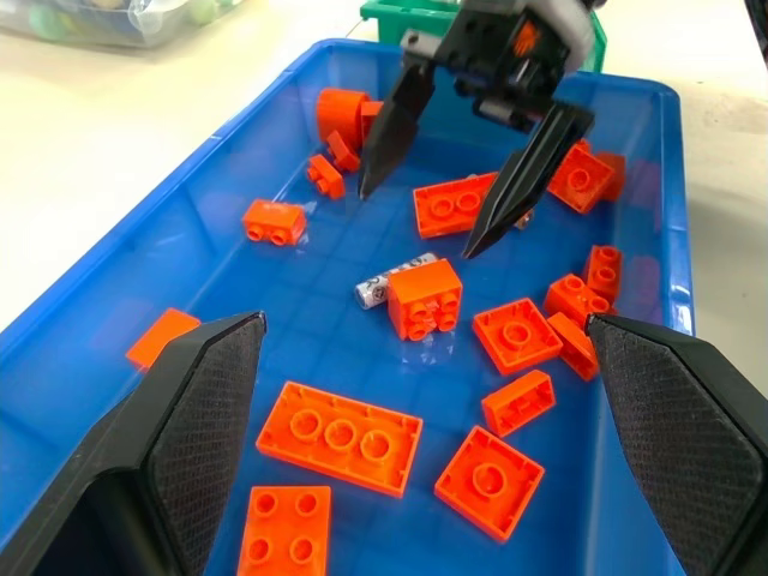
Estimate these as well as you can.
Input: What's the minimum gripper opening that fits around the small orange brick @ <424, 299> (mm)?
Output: 34 millimetres.
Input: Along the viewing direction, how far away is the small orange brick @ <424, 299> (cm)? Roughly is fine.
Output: 20 centimetres.
